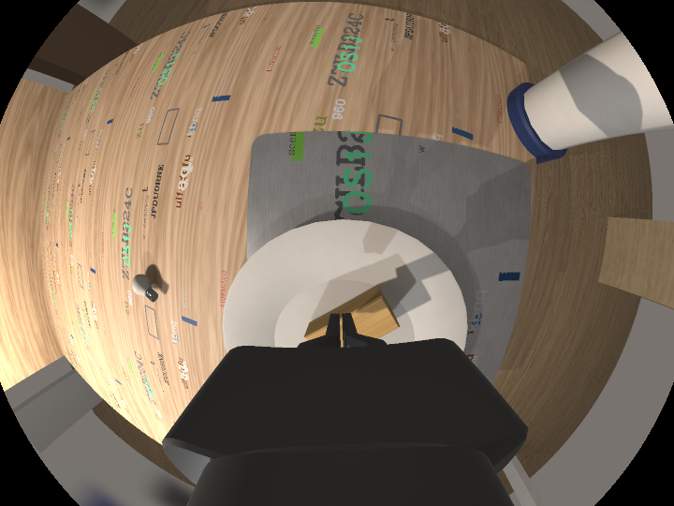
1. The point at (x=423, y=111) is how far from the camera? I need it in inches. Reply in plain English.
The point at (x=423, y=111) sits 6.3 inches from the camera.
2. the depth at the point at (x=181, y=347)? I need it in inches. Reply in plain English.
The point at (x=181, y=347) appears at a camera distance of 8.0 inches.
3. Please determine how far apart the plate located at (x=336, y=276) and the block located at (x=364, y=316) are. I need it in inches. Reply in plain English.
A straight line from the plate located at (x=336, y=276) to the block located at (x=364, y=316) would be 1.6 inches long.
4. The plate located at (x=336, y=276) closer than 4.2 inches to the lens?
No
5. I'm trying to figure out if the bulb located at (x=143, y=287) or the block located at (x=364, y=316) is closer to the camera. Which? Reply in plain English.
In the comparison between the bulb located at (x=143, y=287) and the block located at (x=364, y=316), the closer to the camera is the block.
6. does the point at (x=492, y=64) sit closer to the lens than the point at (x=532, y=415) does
Yes
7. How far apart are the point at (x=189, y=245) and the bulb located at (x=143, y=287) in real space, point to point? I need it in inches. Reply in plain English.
The estimated distance from the bulb located at (x=143, y=287) to the point at (x=189, y=245) is 3.1 inches.
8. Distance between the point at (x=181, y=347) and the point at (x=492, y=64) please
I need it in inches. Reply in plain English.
Between the point at (x=181, y=347) and the point at (x=492, y=64), the distance is 19.1 inches.
